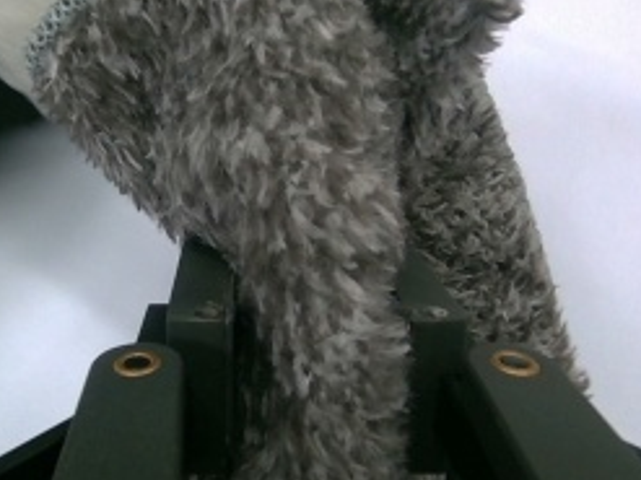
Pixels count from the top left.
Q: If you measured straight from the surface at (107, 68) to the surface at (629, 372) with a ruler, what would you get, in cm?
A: 13.5 centimetres
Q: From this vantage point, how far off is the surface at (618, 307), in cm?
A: 15.1 centimetres
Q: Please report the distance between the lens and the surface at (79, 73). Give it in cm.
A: 8.5 centimetres
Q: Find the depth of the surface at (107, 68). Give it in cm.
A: 8.4 centimetres
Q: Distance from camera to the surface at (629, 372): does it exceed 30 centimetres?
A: no
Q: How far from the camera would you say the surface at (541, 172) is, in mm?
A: 168 millimetres
